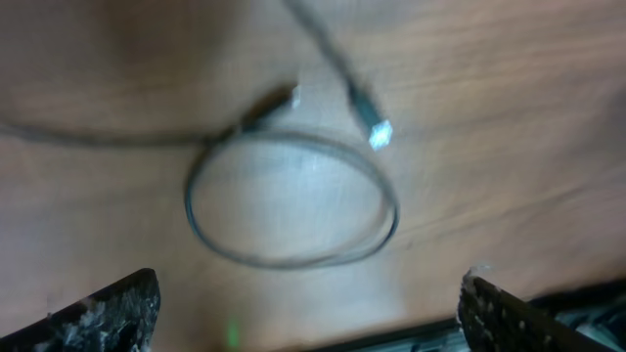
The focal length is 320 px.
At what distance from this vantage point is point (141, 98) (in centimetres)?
17.6

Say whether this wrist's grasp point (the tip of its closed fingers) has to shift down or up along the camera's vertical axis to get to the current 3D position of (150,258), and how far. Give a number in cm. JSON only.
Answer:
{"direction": "down", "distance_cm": 3.3}

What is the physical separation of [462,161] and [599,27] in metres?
0.111

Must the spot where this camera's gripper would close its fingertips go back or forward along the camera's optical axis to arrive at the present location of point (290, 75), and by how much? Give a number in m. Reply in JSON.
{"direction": "forward", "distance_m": 0.085}

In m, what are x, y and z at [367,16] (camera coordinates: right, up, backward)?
(0.028, 0.085, -0.167)

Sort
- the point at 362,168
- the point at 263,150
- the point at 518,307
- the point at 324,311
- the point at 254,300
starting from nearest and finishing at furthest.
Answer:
1. the point at 518,307
2. the point at 263,150
3. the point at 362,168
4. the point at 254,300
5. the point at 324,311

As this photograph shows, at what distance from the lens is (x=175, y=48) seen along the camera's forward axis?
0.533 feet

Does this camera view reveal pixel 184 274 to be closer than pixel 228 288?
Yes

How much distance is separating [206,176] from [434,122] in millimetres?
159

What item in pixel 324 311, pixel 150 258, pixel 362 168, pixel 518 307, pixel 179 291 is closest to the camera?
pixel 518 307

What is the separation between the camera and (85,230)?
0.228 meters

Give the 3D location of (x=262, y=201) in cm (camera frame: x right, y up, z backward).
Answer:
(-3.8, -1.8, -23.6)

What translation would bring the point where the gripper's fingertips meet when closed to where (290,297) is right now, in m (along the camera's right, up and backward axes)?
(-0.024, -0.089, -0.228)

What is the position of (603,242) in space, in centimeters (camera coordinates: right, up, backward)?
(32.1, -7.3, -34.9)

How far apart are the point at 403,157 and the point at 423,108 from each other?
40 millimetres

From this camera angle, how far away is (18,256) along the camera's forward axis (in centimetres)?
23.3

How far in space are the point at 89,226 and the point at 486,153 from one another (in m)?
0.297

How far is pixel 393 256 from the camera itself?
306 millimetres

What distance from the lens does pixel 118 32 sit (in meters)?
0.154

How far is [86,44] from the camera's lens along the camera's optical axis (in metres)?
0.155

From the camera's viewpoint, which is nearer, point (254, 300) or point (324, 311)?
point (254, 300)

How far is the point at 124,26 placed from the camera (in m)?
0.153

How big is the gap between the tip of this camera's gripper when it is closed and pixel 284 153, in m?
0.128

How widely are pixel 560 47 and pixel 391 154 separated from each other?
12.1 centimetres

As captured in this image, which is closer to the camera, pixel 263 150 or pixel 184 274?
pixel 263 150

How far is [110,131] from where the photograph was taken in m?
0.184

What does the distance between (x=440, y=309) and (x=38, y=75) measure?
433mm
